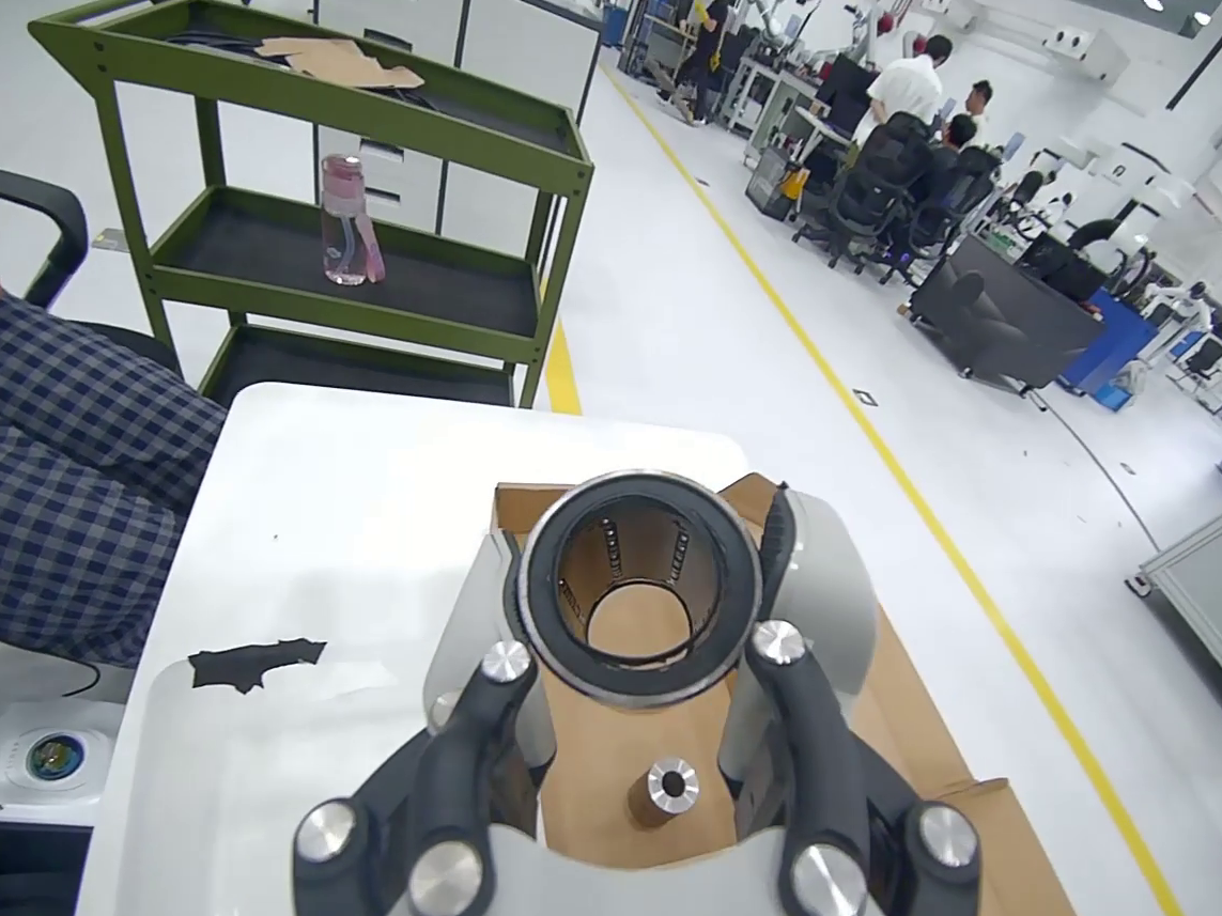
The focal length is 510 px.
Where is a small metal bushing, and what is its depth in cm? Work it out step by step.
Position in the image: (665, 792)
Edge pixels: (650, 768), (675, 817)
Apparent size = sqrt((675 - 650)^2 + (817 - 768)^2) = 55 px
Actual size: about 3.6 cm
Distance = focal length * actual size / apparent size = 510 * 3.6 / 55 = 33.4 cm
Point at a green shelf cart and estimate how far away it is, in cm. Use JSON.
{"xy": [243, 251], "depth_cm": 87.1}
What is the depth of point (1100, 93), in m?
3.86
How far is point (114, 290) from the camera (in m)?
1.25
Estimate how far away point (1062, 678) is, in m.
1.54
